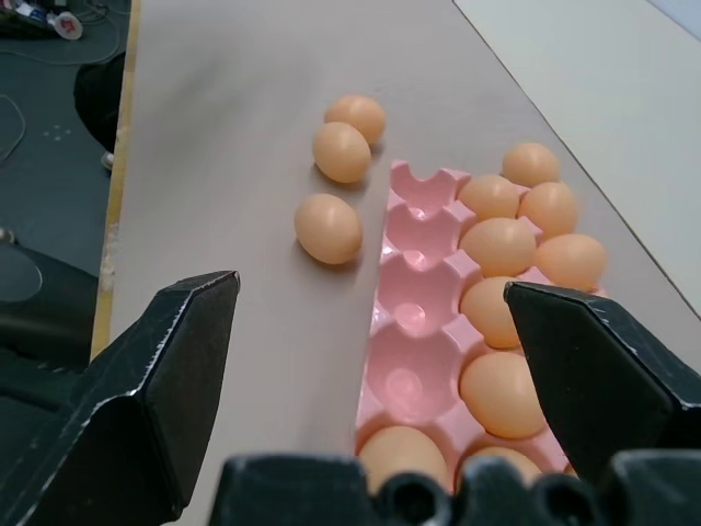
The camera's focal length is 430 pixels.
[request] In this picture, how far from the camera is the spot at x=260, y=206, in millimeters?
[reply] 294
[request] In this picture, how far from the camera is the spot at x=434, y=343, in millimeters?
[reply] 218
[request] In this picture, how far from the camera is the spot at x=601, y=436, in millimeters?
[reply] 71
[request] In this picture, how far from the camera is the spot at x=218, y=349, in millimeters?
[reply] 86
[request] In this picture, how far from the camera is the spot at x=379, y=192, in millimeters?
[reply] 323
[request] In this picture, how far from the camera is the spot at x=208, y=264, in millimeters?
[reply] 258
